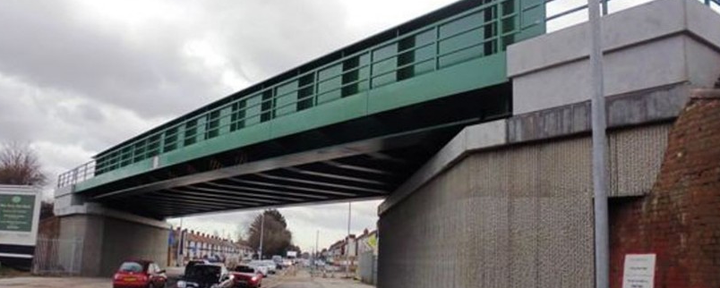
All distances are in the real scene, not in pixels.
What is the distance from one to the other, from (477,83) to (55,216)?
37779 mm

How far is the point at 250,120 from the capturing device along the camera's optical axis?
80.5 feet

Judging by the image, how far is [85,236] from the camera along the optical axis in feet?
136

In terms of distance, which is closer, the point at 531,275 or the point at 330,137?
the point at 531,275

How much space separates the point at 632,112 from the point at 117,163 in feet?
103

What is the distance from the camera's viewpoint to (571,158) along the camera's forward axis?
1105cm

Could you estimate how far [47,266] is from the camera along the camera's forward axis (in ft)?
137

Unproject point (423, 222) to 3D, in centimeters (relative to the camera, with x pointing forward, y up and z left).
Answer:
(1943, -210, -169)

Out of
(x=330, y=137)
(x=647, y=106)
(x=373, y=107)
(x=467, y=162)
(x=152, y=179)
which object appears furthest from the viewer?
(x=152, y=179)

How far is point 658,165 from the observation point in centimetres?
955

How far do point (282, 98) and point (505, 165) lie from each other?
1125cm

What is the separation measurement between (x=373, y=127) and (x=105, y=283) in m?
23.1

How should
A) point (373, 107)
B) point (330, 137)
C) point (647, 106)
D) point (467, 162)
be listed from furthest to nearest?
point (330, 137) → point (373, 107) → point (467, 162) → point (647, 106)

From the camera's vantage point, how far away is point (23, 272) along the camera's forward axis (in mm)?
40502

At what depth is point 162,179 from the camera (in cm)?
3275

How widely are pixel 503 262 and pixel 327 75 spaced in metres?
10.0

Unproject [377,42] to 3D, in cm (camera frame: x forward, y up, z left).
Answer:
(1910, 267, -46)

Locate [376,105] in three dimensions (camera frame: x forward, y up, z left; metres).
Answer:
(17.67, 0.95, -0.40)

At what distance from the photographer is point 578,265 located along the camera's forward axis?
34.6 feet

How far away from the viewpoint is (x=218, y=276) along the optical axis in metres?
27.3

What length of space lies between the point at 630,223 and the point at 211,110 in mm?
19311

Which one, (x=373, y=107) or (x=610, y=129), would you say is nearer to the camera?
(x=610, y=129)

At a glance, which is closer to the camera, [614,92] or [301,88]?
[614,92]
